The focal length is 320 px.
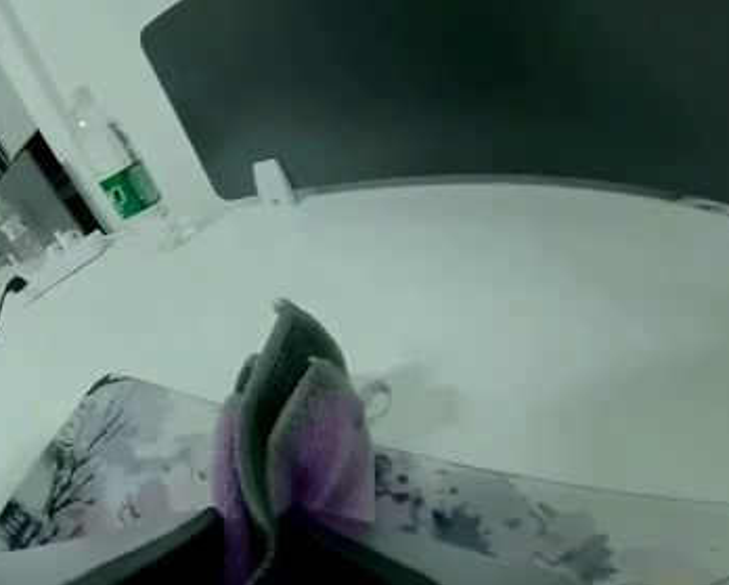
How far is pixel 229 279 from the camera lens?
0.895 ft

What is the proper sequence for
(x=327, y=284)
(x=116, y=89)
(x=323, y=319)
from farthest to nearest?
(x=116, y=89) → (x=327, y=284) → (x=323, y=319)

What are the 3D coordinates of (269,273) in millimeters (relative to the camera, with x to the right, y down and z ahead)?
(-81, -18, 268)

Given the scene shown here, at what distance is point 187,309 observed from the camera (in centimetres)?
24.9

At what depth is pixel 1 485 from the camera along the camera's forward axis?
0.355ft

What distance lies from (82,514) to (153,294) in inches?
9.12

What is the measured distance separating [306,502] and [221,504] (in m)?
0.029

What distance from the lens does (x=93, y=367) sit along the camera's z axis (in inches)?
8.09

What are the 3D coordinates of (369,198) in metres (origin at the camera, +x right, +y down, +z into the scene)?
(0.008, -0.101, 0.352)

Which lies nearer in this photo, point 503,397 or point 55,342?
point 503,397

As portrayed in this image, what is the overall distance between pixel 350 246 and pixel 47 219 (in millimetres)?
759

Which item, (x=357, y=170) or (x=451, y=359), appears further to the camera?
(x=357, y=170)

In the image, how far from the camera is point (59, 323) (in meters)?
0.287

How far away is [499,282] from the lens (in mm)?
216

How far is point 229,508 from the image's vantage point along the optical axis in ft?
0.251

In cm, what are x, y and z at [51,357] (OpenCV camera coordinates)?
(-33.7, 5.8, 23.0)

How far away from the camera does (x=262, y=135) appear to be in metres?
0.333

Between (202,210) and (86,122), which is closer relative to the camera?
(86,122)

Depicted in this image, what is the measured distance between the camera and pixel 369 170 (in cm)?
34.1

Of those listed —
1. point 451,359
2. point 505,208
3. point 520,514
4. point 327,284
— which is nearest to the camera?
point 520,514

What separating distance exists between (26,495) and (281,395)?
0.222 meters

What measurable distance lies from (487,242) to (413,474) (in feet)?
0.610

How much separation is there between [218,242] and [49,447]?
0.278 meters
